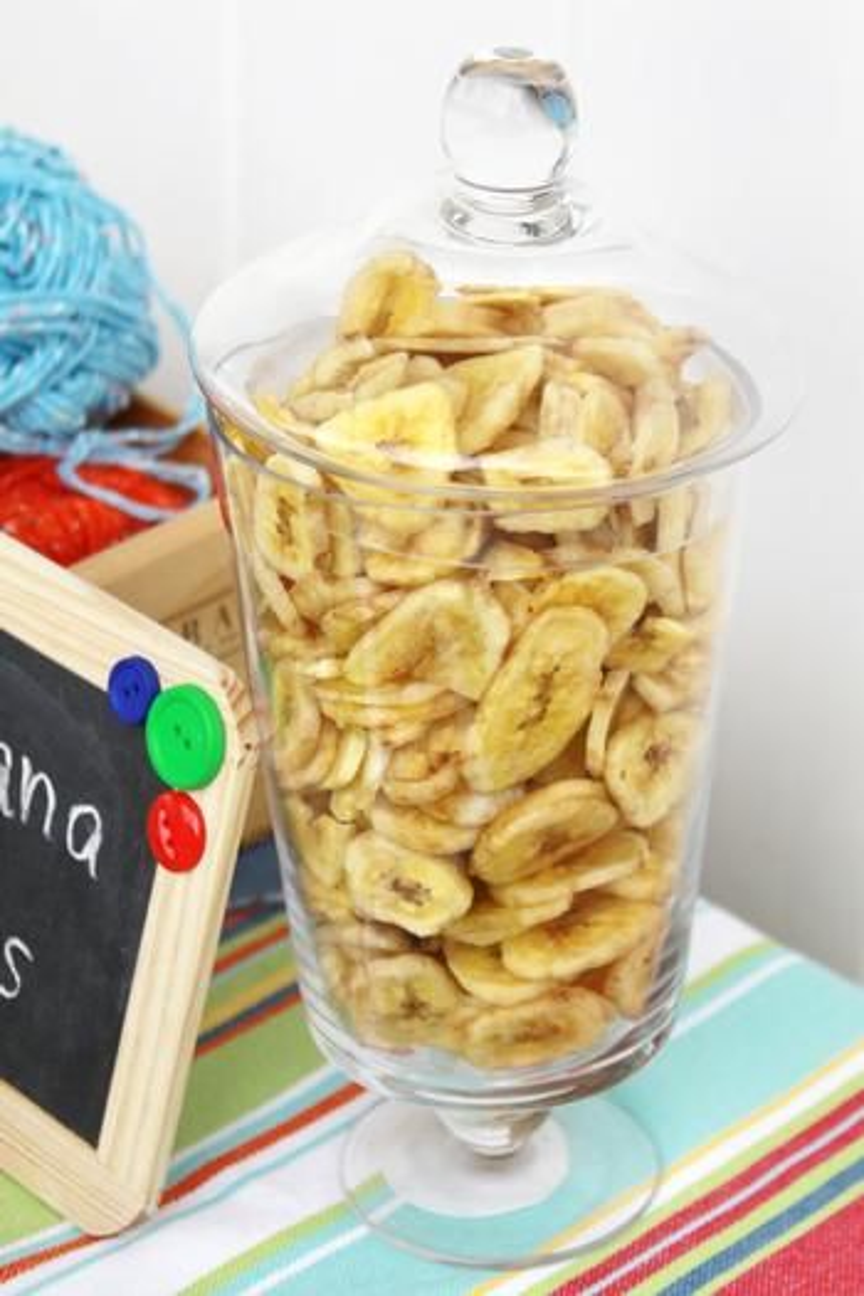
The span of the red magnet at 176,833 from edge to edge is 0.7 inches.
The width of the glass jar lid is 4.9 inches.
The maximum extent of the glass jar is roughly 10.1 inches.
